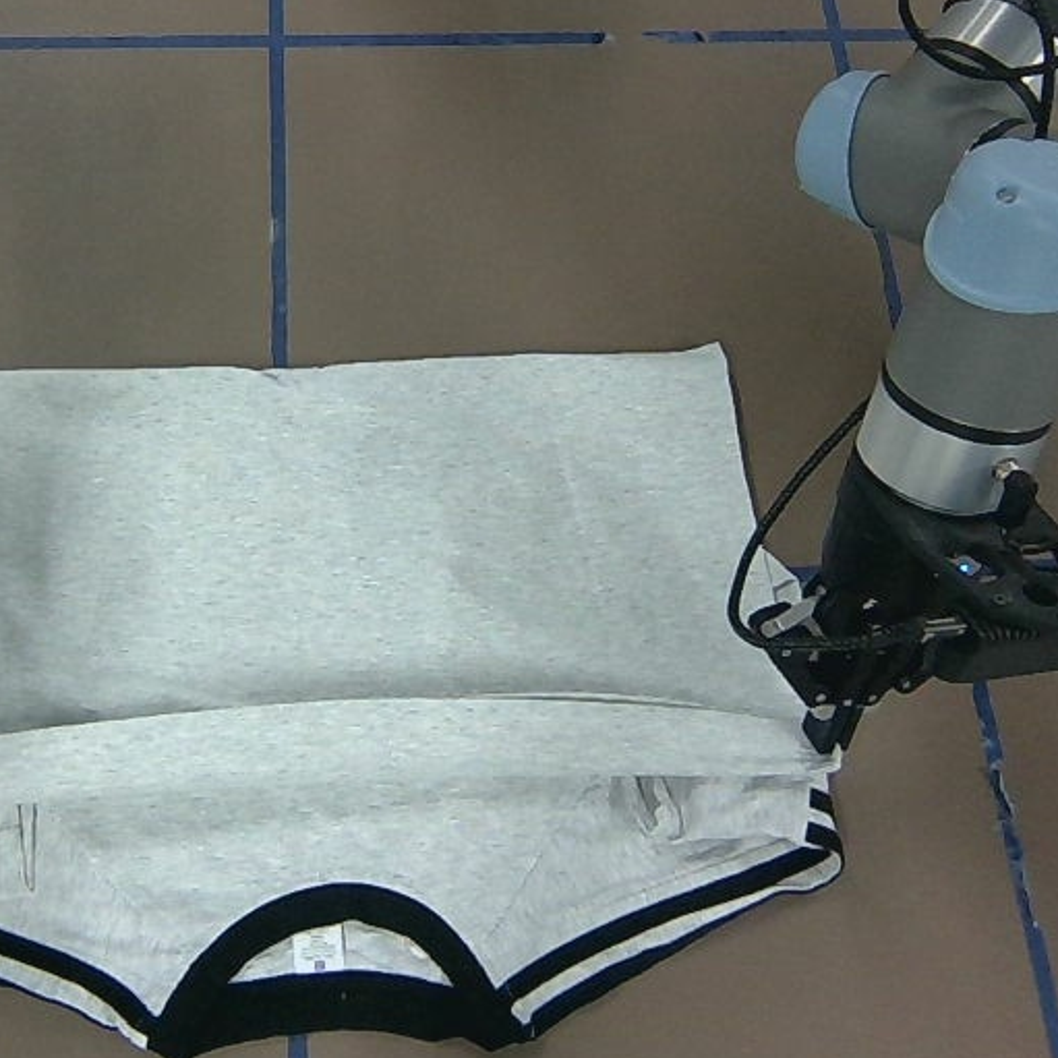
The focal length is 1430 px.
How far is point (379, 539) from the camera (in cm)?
84.0
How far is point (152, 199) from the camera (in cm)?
94.2
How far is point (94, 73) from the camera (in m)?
0.98
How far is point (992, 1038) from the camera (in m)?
0.75
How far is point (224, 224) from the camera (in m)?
0.94
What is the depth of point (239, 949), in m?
0.75
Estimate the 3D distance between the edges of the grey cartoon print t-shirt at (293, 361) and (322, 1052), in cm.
38.6
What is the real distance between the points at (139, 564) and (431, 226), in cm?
29.5
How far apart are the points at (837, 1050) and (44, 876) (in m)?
0.43
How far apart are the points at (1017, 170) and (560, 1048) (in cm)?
48.6
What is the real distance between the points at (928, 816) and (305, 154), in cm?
56.0
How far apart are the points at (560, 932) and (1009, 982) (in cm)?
24.0
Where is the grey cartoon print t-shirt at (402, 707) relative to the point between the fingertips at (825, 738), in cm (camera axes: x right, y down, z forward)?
-22.6, -1.7, -0.3
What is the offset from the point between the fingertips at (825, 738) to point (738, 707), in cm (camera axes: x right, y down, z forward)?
-4.3, -1.3, 1.6
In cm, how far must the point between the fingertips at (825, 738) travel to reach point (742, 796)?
5.4
